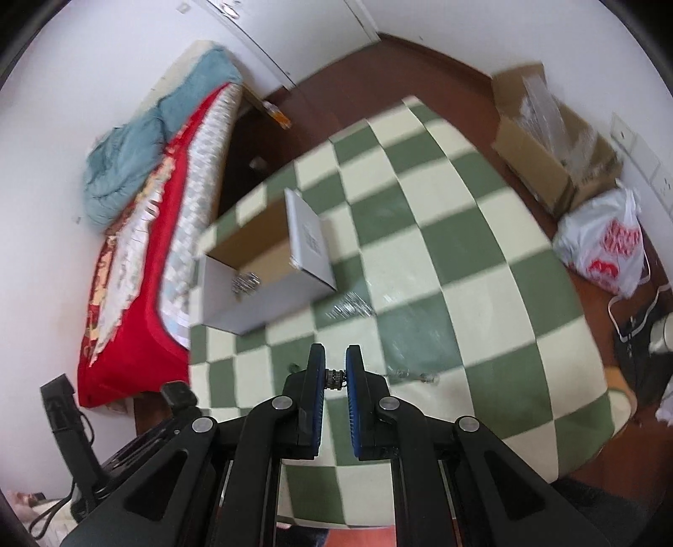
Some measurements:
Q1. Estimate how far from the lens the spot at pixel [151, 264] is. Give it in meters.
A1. Looks like 0.560 m.

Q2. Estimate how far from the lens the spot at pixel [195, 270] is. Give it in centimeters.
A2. Somewhere near 50.9 cm.

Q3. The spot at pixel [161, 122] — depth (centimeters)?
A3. Roughly 134.8 cm from the viewpoint.

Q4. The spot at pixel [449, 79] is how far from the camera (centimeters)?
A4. 91.2 cm from the camera.

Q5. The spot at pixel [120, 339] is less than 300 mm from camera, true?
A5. no

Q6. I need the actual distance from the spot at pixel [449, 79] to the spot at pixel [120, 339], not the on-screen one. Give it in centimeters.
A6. Estimated: 177.2 cm.

